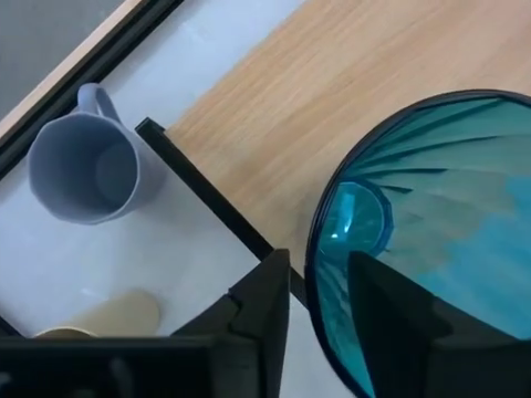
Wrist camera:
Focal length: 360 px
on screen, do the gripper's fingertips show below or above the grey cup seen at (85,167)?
below
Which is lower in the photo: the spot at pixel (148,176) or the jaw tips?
the jaw tips
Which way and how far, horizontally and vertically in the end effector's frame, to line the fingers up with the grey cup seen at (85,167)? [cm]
left by 21.4, down by 3.4
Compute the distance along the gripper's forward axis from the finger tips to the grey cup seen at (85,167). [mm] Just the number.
251
